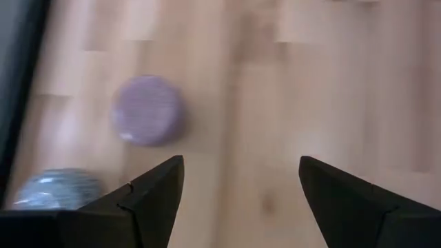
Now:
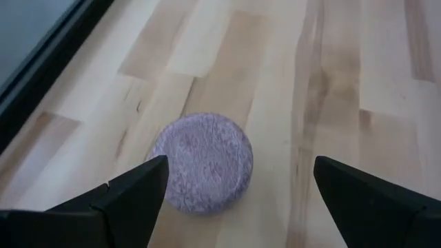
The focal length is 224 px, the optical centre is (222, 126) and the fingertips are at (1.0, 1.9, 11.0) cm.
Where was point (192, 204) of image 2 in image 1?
[138, 140]
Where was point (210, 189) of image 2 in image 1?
[149, 129]
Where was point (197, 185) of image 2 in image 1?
[140, 128]
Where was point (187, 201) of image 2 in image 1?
[135, 138]
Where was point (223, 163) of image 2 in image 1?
[156, 111]
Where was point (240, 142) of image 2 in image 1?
[167, 93]
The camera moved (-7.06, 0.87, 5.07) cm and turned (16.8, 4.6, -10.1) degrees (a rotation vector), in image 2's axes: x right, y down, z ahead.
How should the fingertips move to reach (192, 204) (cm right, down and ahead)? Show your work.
In image 1: (138, 140)
Lens distortion: small
Corrected for the turn = (138, 140) rotated by (-16.8, -4.6, 10.1) degrees = (104, 192)
Shift in x = 104 - 192 = -88 px
Pixels from centre = 104 - 222 = -118 px
Depth = (focal length * move right - pixels from centre * move ahead) / shift = (224 * (-7.06) - (-118) * 5.07) / (-88) = (-1581.44 - (-598.26)) / (-88) = -983.18 / (-88) = 11.2 cm
Right of the camera = (x - centre x) * depth / focal length = (192 - 222) * 11.2 / 224 = -1.5 cm
Down from the camera = (y - centre y) * depth / focal length = (204 - 126) * 11.2 / 224 = 3.9 cm
Offset = (right, down, depth) - fingertips = (-1.5, 3.9, 11.2) - (1.0, 1.9, 11.0) = (-2.5, 2.0, 0.2) cm
Between the fingers? no
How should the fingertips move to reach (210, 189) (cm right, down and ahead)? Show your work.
In image 1: (149, 129)
Lens distortion: small
Corrected for the turn = (149, 129) rotated by (-16.8, -4.6, 10.1) degrees = (120, 182)
Shift in x = 120 - 210 = -90 px
Pixels from centre = 120 - 222 = -102 px
Depth = (focal length * move right - pixels from centre * move ahead) / shift = (224 * (-7.06) - (-102) * 5.07) / (-90) = (-1581.44 - (-517.14)) / (-90) = -1064.3 / (-90) = 11.8 cm
Right of the camera = (x - centre x) * depth / focal length = (210 - 222) * 11.8 / 224 = -0.6 cm
Down from the camera = (y - centre y) * depth / focal length = (189 - 126) * 11.8 / 224 = 3.3 cm
Offset = (right, down, depth) - fingertips = (-0.6, 3.3, 11.8) - (1.0, 1.9, 11.0) = (-1.6, 1.4, 0.8) cm
Between the fingers? maybe
